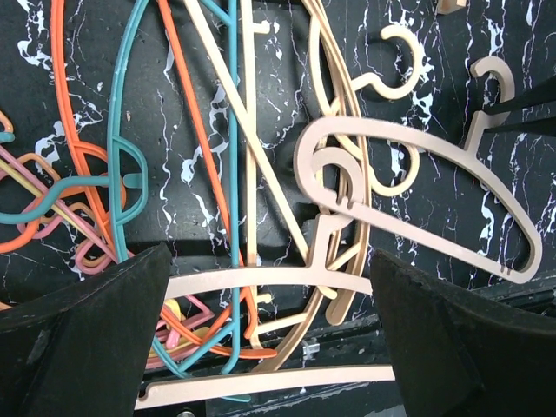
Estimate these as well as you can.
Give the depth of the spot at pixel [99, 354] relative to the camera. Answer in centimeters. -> 9.1 cm
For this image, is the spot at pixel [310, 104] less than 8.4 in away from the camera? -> no
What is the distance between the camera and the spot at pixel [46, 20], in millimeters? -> 240 mm
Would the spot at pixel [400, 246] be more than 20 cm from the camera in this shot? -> yes
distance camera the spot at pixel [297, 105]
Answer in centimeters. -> 31.7 cm
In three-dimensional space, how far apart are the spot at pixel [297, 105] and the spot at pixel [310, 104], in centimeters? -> 1.3 cm
